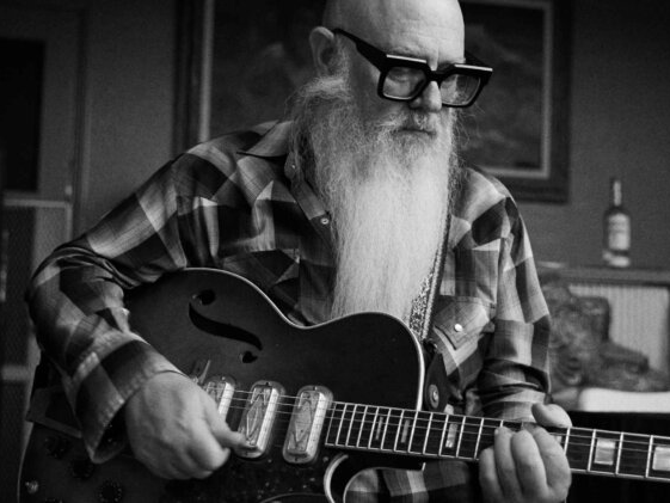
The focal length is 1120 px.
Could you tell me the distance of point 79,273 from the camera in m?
1.49

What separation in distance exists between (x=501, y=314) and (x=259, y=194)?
0.39 metres

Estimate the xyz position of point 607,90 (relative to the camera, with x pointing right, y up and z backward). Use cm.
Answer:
(118, 70, -481)

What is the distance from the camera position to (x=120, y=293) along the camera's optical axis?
1482 millimetres

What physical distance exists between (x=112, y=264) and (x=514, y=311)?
0.57 m

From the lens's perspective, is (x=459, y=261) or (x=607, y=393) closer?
(x=459, y=261)

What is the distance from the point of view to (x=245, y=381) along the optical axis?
1.36m

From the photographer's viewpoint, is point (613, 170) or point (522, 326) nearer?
point (522, 326)

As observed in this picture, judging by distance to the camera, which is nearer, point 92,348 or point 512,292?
point 92,348

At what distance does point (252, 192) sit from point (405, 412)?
492mm

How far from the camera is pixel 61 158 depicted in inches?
172

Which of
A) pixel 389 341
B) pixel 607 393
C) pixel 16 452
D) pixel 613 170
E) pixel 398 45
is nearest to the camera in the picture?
pixel 389 341

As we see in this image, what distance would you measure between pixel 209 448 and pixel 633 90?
3.99m

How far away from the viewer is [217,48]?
4452 millimetres

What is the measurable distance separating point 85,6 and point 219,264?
3120 mm

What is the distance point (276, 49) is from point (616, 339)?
5.83 ft

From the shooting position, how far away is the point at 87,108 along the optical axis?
14.4ft

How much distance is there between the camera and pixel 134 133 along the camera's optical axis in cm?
443

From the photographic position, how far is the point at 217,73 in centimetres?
444

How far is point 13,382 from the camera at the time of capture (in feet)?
12.7

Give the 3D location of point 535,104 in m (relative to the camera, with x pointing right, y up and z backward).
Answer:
(0.84, 0.62, -4.68)

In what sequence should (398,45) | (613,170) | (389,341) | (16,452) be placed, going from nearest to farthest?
(389,341), (398,45), (16,452), (613,170)

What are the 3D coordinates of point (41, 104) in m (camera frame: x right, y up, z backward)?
(-1.13, 0.57, -4.36)
